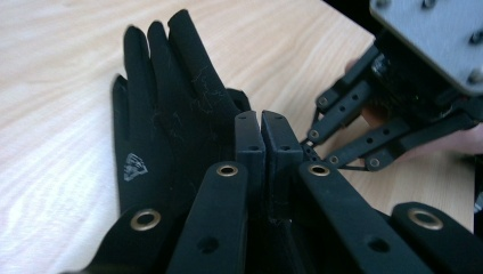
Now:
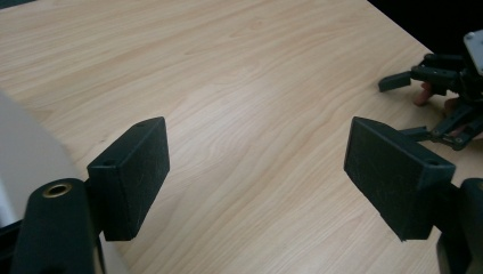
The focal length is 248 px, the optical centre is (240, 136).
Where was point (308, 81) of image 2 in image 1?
hidden
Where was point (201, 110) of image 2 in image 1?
out of view
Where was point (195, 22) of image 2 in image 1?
out of view
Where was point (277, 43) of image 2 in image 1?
[152, 15]
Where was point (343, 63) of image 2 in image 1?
[251, 36]
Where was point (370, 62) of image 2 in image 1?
[285, 33]
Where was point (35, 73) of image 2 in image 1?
out of view
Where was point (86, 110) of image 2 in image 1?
out of view
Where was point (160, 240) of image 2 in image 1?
out of view
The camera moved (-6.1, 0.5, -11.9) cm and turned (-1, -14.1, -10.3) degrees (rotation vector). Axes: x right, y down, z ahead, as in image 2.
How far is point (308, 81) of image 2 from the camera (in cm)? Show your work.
Same point in image 1: hidden, so can't triangulate
Estimated depth ≈ 35.8 cm
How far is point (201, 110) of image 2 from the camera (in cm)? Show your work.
Same point in image 1: out of view, so can't triangulate
Estimated depth ≈ 30.4 cm
